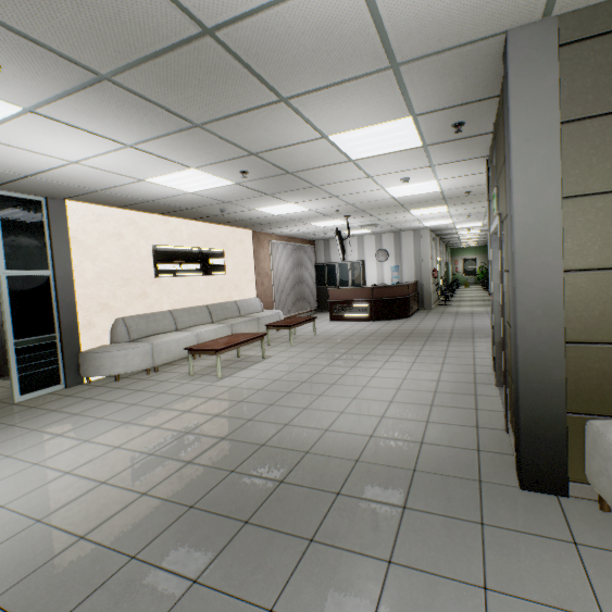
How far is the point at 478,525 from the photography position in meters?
2.28

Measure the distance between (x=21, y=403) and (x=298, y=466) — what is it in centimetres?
494

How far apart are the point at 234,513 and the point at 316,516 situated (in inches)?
23.9

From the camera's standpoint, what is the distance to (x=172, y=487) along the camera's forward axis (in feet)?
9.79

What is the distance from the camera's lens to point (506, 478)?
8.98ft

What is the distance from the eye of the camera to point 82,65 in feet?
8.23

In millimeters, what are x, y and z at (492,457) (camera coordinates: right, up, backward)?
(1648, -1322, -3054)

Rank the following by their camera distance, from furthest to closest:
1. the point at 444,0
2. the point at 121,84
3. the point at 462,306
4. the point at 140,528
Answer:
the point at 462,306 → the point at 121,84 → the point at 140,528 → the point at 444,0

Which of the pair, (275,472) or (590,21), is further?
(275,472)

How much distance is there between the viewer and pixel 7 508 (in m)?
2.88

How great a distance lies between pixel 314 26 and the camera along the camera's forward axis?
2193 mm

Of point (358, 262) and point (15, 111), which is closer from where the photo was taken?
point (15, 111)

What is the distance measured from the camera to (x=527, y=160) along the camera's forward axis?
92.1 inches

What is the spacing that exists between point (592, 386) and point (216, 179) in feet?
17.3

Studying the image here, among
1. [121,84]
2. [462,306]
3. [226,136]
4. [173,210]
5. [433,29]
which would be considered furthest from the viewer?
[462,306]

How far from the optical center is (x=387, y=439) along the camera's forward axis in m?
3.51

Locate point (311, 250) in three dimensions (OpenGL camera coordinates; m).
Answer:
(0.27, 2.47, -15.28)

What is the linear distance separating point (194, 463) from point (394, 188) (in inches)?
228

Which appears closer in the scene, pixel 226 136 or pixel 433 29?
pixel 433 29

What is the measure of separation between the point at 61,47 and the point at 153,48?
58 centimetres

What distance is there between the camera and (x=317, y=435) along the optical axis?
372 cm

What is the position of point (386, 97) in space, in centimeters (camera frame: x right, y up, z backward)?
(75, 194, -314)

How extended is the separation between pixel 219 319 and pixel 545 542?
8.30 metres
